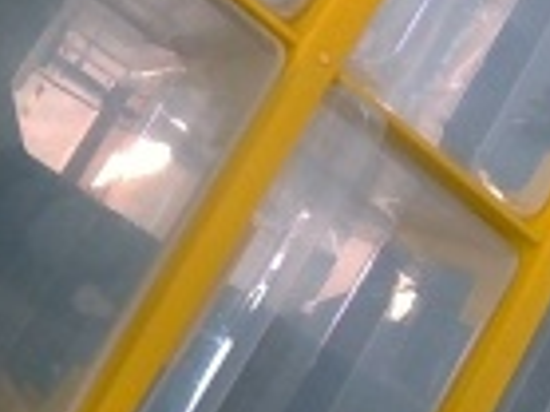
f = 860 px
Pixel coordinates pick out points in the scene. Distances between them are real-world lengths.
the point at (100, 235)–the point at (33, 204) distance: 1.6 cm
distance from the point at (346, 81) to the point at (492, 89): 4.9 cm
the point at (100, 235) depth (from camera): 18.4 cm
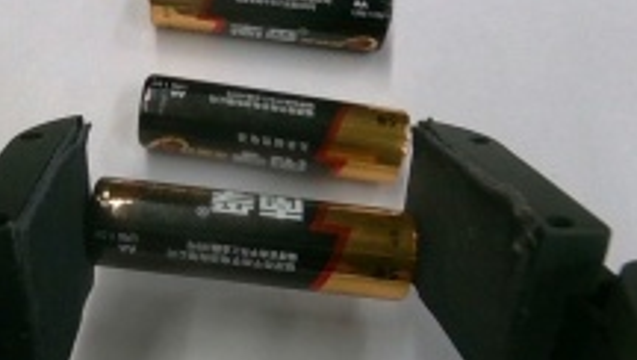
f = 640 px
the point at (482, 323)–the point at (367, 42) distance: 6.9 cm
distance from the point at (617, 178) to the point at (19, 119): 11.8 cm
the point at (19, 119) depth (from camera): 11.8 cm
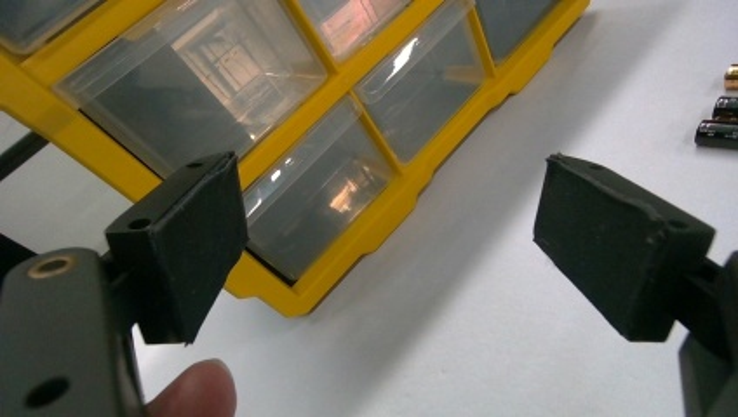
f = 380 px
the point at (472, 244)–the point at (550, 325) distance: 7.2 cm
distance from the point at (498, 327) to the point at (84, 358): 19.7 cm
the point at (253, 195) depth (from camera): 22.5 cm
